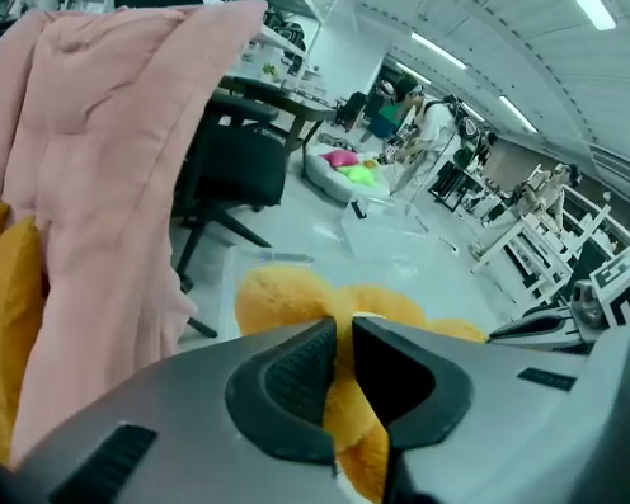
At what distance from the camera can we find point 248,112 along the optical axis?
0.313 meters

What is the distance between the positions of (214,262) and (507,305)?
9.134 feet

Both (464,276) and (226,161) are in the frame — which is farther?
(464,276)

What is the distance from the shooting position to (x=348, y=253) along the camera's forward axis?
122.7 cm

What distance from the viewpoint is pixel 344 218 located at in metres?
1.350

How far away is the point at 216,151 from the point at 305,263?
511mm

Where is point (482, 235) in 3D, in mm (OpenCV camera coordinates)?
(2212, -158, 1990)

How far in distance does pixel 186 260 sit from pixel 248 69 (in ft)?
6.092

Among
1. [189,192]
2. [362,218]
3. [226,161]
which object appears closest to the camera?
[189,192]

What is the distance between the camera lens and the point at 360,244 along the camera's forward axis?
1.250 metres

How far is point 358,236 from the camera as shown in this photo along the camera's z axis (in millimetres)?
1219

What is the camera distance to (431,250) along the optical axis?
167.5 centimetres

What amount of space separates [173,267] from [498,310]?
8.491 feet

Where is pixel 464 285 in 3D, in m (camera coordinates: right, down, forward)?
(1.385, 0.356, 1.494)

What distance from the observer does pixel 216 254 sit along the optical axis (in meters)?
0.871

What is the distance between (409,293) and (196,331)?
46.15 inches

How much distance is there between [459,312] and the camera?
121.2 centimetres

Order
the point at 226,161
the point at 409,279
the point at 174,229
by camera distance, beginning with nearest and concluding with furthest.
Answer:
the point at 226,161, the point at 174,229, the point at 409,279

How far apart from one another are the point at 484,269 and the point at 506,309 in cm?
58.7

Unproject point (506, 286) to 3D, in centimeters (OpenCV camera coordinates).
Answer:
(251.0, 56.1, 184.0)

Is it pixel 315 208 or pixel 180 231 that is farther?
pixel 315 208

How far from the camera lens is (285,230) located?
3.778 feet

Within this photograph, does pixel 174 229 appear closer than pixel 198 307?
No
